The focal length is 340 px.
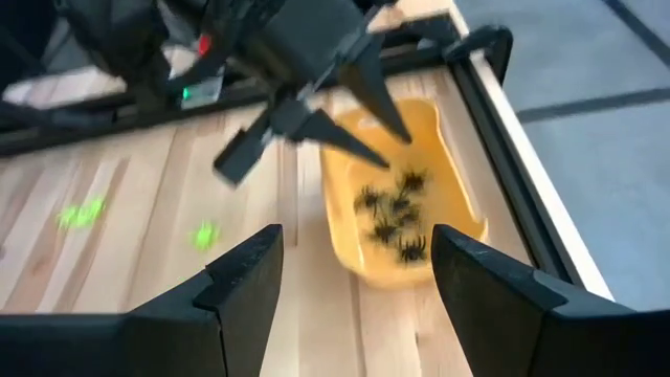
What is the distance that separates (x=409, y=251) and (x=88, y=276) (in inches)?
12.34

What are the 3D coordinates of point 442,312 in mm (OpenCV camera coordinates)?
(81, 94, 252)

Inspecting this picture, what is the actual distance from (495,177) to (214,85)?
0.35 metres

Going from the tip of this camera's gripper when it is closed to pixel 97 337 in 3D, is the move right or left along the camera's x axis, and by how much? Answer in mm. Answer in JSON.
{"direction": "left", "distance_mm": 35}

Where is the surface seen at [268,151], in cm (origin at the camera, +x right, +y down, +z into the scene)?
(-7.2, -3.9, 38.3)

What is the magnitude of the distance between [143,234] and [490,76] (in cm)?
40.4

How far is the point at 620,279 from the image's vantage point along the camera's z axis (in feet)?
3.19

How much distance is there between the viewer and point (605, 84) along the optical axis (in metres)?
1.38

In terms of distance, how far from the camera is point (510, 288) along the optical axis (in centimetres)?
6.8

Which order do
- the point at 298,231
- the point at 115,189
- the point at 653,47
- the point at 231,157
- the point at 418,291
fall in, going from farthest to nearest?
the point at 653,47
the point at 115,189
the point at 298,231
the point at 418,291
the point at 231,157

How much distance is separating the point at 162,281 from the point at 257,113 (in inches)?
8.57

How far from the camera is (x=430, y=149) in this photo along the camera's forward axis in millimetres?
308

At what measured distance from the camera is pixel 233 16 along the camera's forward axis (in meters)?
0.19

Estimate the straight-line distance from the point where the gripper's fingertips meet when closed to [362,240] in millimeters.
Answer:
185

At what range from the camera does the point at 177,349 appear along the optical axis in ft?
0.15

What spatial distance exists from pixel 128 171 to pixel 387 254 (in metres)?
0.33

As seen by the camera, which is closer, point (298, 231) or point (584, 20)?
point (298, 231)

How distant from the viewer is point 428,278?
0.26 metres

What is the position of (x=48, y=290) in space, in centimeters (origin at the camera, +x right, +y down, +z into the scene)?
(-28.3, 10.4, 33.6)

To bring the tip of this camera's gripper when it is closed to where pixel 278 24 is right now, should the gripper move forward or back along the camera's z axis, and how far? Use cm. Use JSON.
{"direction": "forward", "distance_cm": 5.9}

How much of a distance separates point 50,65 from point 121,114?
2731 millimetres

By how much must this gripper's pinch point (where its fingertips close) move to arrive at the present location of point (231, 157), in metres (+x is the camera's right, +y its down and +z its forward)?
(-0.071, -0.035, 0.096)

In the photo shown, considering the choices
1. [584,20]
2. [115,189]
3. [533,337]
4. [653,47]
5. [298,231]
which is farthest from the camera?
[584,20]

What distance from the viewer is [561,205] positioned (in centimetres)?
27.4

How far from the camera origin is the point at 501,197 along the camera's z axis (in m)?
0.29

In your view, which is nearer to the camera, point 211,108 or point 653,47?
point 211,108
